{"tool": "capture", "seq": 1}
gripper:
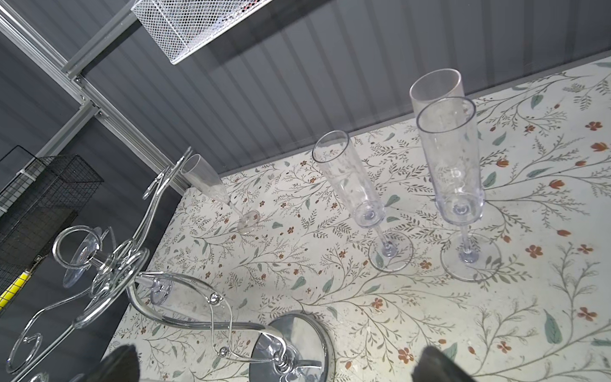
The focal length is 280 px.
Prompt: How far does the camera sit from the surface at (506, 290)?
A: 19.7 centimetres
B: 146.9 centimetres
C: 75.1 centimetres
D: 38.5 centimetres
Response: D

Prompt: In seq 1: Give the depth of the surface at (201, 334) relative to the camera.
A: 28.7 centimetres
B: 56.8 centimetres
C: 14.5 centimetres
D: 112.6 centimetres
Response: B

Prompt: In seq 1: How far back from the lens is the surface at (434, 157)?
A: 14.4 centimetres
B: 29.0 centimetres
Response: B

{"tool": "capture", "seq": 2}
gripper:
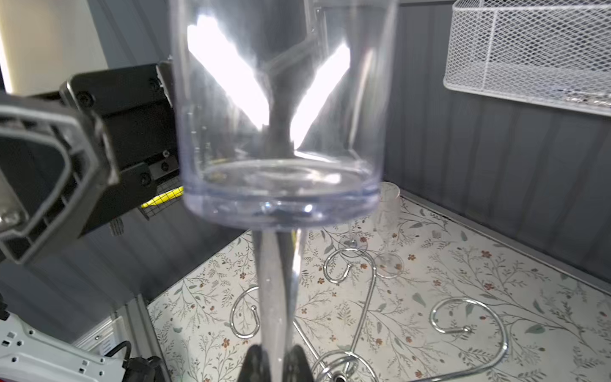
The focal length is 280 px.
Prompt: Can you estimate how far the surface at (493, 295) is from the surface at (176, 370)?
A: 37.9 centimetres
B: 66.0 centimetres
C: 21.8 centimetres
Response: B

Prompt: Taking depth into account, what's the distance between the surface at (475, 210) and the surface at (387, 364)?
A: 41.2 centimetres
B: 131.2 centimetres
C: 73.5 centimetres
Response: A

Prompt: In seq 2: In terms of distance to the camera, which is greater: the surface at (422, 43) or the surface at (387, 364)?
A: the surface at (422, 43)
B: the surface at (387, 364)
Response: A

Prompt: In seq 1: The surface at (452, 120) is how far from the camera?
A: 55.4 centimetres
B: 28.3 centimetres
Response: B

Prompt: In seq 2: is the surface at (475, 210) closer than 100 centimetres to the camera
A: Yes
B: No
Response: A

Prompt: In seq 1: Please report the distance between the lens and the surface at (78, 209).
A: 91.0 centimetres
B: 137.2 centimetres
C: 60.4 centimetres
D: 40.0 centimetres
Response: C

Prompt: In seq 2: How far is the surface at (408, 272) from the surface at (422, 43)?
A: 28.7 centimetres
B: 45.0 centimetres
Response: B

